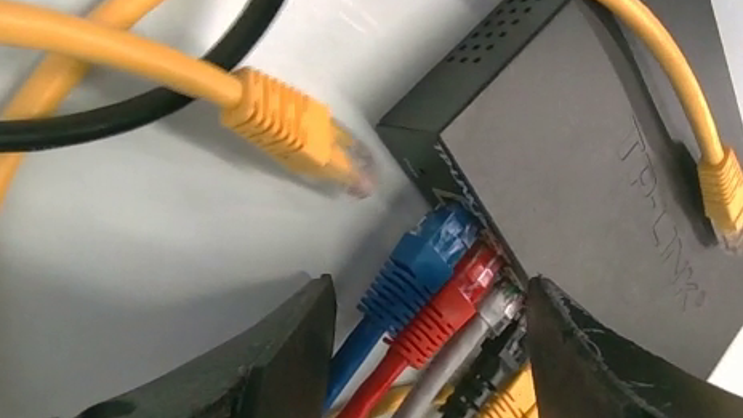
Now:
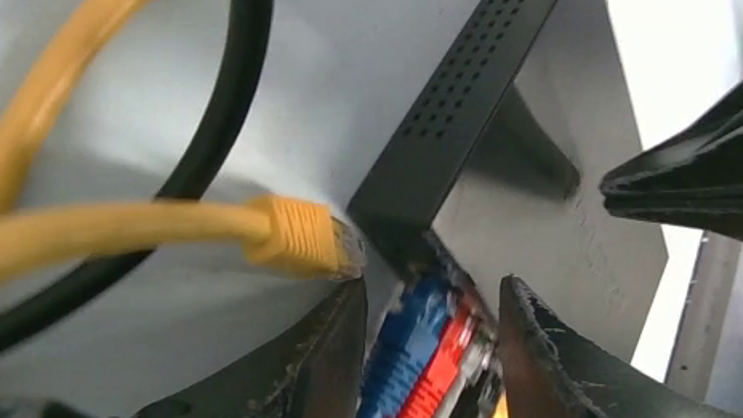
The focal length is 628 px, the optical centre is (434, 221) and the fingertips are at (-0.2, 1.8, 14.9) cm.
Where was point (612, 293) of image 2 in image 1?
[688, 287]
